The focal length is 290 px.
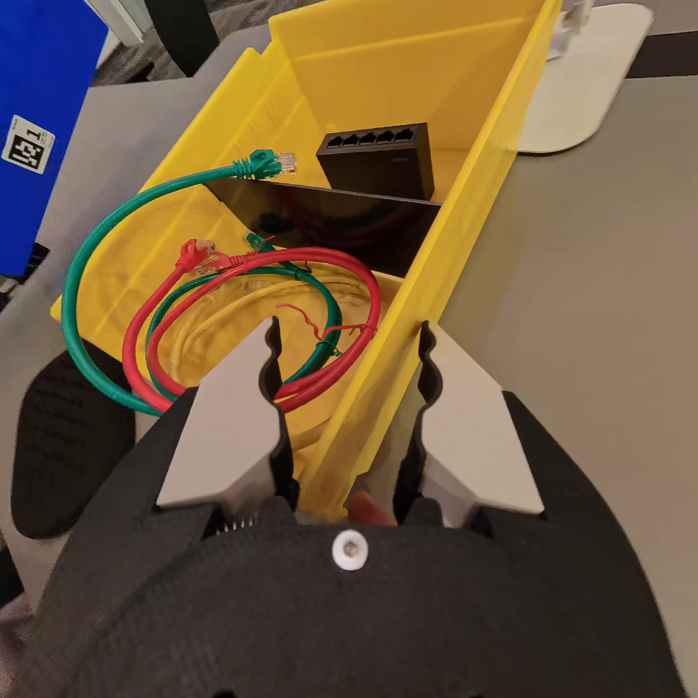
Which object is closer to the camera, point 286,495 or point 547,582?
point 547,582

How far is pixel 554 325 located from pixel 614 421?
0.195 ft

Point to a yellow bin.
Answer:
[472,189]

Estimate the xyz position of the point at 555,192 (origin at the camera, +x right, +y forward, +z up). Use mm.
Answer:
(147, 208, 111)

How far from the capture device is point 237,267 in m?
0.211

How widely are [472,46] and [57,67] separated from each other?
346 millimetres

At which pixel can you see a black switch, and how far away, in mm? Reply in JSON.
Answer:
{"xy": [377, 158], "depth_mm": 199}

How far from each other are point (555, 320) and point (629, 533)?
111mm

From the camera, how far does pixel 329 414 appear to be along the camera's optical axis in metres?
0.197

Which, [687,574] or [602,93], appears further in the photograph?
[602,93]

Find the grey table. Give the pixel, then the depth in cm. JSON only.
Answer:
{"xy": [604, 302], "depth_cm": 17.2}

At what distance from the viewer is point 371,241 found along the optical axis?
19.2 cm

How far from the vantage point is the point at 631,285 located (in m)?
0.170

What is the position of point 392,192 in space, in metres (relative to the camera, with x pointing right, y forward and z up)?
(0.033, 0.221, 0.118)

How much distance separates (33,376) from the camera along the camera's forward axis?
351mm

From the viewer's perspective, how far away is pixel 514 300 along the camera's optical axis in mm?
190

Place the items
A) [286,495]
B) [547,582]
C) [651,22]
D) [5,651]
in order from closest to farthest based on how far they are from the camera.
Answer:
[547,582] < [286,495] < [5,651] < [651,22]

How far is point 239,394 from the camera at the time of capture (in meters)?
0.087

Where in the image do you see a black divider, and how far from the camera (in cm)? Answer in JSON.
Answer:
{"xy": [340, 226], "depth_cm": 19.4}

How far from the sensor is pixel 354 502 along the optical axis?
176 mm

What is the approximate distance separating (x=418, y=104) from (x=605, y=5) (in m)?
0.196
